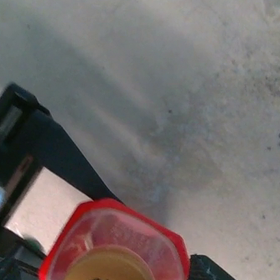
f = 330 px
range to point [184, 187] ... 31.7cm
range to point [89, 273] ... 8.9cm
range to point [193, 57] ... 34.6cm
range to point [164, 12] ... 35.6cm
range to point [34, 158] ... 16.3cm
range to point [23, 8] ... 35.4cm
